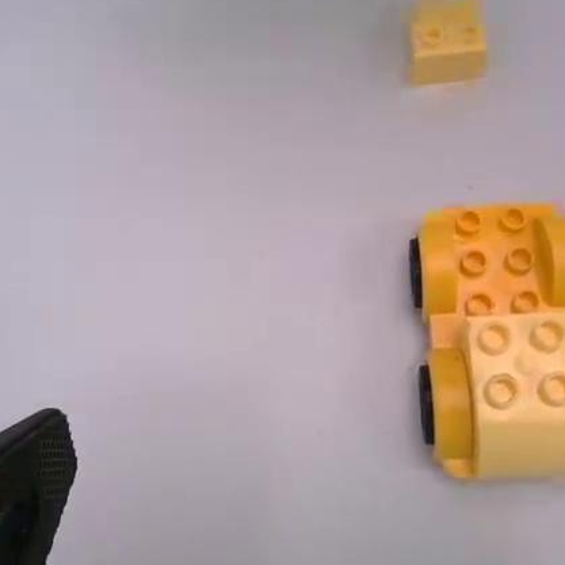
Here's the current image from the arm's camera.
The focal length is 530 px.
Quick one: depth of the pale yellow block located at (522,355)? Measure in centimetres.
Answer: around 16.1 centimetres
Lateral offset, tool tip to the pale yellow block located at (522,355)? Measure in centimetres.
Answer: right: 6.0 centimetres
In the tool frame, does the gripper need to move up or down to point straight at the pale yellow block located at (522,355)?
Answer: down
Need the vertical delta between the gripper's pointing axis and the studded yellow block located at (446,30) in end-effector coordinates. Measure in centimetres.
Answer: up: 5.5 centimetres
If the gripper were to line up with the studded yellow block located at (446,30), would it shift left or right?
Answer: right
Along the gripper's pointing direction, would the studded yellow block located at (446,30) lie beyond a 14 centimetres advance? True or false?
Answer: true
